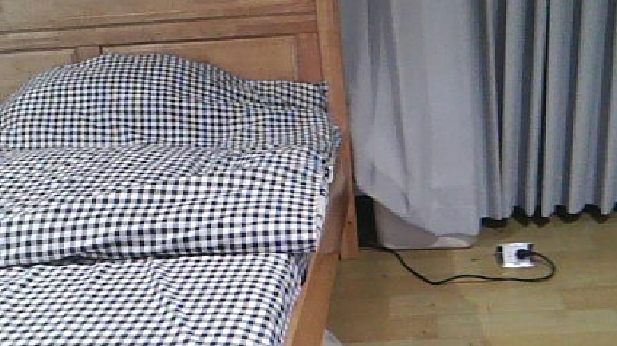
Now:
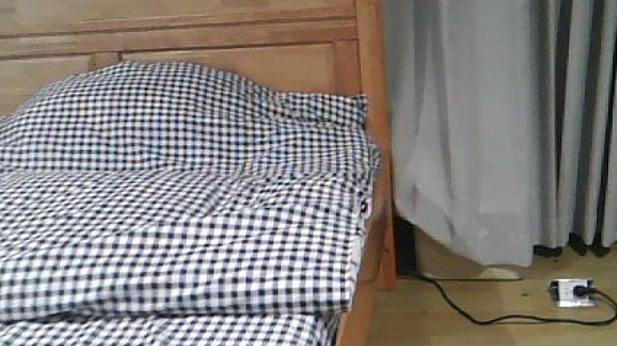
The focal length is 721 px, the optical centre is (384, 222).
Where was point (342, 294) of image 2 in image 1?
[310, 235]
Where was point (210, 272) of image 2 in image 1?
[199, 219]
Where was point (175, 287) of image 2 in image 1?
[170, 231]
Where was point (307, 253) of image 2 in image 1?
[280, 204]
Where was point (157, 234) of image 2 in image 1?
[152, 191]
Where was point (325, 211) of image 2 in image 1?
[293, 172]
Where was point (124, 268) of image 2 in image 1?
[125, 217]
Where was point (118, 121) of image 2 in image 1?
[104, 106]
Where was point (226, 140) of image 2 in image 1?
[202, 121]
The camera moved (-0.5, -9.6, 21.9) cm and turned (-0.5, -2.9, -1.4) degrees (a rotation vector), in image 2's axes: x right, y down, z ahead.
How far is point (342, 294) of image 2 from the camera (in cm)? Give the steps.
Same point in image 1: (310, 235)
Lens distortion: small
Corrected for the turn = (310, 235) rotated by (0.5, 2.9, 1.4) degrees = (347, 227)
Disparity in y = 227 - 294 = -67 px
Pixels from centre = 227 - 222 = 5 px
Depth = (focal length · move down - pixels from centre · move ahead) / disparity = (721 · (-9.6) - 5 · 21.9) / (-67) = (-6921.6 - 109.5) / (-67) = -7031.1 / (-67) = 104.9 cm
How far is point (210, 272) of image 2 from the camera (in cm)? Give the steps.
Same point in image 1: (199, 219)
Lens distortion: small
Corrected for the turn = (199, 219) rotated by (0.5, 2.9, 1.4) degrees = (238, 209)
Disparity in y = 209 - 272 = -63 px
Pixels from centre = 209 - 222 = -13 px
Depth = (focal length · move down - pixels from centre · move ahead) / disparity = (721 · (-9.6) - (-13) · 21.9) / (-63) = (-6921.6 - (-284.7)) / (-63) = -6636.9 / (-63) = 105.3 cm
